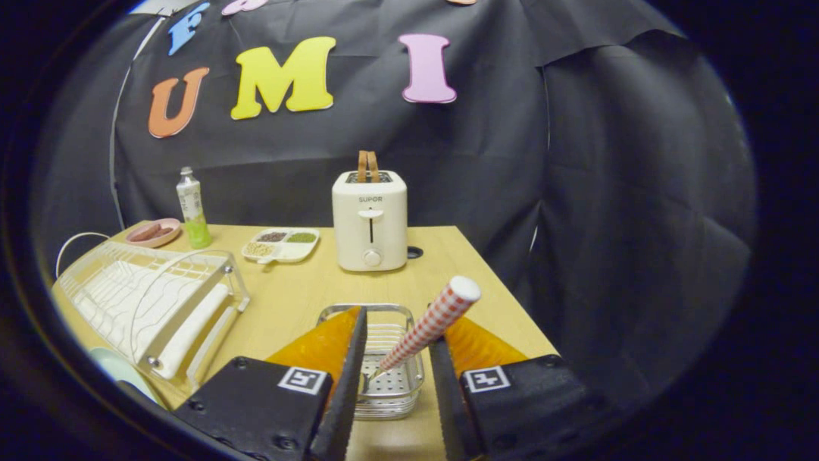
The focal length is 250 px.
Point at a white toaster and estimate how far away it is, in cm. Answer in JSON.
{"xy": [370, 207], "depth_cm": 36.8}
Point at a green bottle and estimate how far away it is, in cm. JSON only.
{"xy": [191, 212], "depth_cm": 40.4}
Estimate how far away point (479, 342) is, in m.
0.096
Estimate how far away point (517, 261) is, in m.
0.849
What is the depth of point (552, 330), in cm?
60.3
